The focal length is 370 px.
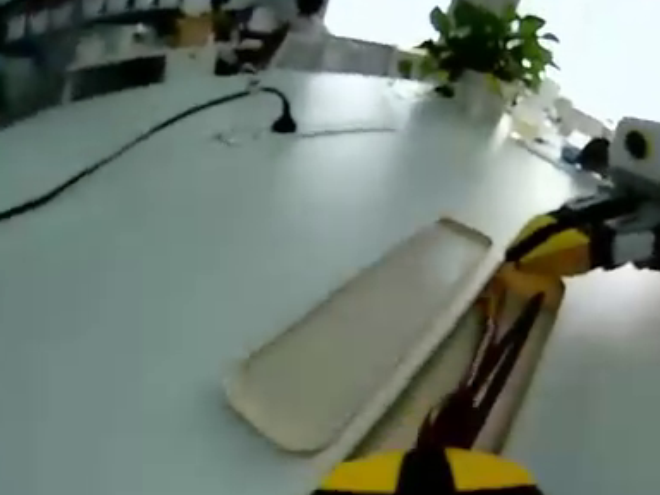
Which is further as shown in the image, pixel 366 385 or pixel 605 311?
pixel 605 311

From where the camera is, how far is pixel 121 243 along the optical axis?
0.237 meters

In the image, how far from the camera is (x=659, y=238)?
0.166m

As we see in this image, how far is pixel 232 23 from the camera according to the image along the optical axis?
9.020 feet

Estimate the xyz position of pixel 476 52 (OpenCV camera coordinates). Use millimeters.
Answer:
(349, -537, 802)

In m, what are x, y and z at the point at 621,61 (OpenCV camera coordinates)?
(1.784, -1.364, 1.567)

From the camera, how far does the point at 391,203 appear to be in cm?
33.1

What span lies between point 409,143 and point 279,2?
14.955ft

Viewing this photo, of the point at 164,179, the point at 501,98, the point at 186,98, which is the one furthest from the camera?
the point at 501,98

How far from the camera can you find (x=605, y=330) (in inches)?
8.15

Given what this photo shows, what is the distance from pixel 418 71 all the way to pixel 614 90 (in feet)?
6.073

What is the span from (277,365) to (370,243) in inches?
5.12

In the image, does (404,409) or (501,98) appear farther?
(501,98)

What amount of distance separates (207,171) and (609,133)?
1.244 meters

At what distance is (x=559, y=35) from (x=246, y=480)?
2878 millimetres

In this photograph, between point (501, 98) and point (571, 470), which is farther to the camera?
point (501, 98)

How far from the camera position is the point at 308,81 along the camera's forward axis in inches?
36.49

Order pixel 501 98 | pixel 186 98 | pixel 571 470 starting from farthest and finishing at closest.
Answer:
pixel 501 98
pixel 186 98
pixel 571 470

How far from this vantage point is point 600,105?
5.892 feet

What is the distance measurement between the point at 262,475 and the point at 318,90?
84.0cm

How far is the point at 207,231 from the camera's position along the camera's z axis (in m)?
0.259

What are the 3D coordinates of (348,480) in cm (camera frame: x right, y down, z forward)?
(0.1, 5.7, 7.6)

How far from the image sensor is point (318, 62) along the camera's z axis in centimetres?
235.6
